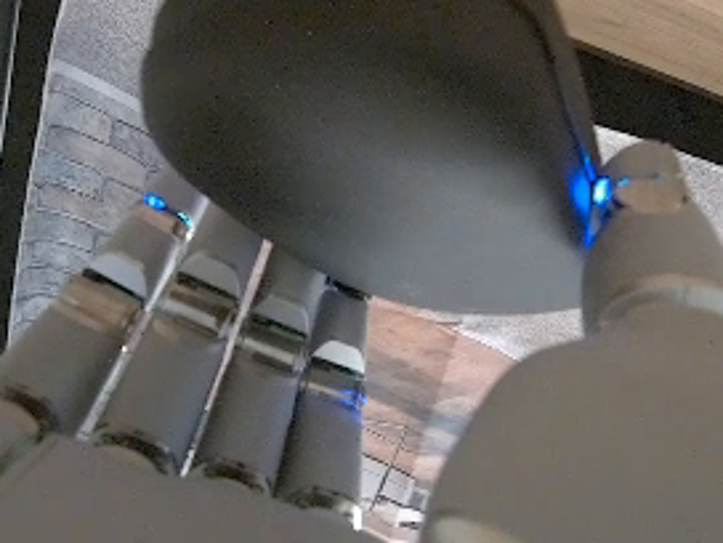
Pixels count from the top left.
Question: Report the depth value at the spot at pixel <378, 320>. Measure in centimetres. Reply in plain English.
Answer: The camera depth at the spot at pixel <378, 320> is 56 cm.

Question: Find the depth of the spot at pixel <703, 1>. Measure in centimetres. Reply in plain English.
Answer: The spot at pixel <703, 1> appears at a camera distance of 41 cm.

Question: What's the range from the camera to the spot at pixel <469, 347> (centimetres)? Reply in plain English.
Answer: Looking through the camera, the spot at pixel <469, 347> is about 57 cm away.

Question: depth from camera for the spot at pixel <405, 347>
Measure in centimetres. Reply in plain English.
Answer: The spot at pixel <405, 347> has a depth from the camera of 57 cm.

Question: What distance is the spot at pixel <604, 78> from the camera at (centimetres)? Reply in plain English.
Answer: The distance from the camera to the spot at pixel <604, 78> is 57 cm.

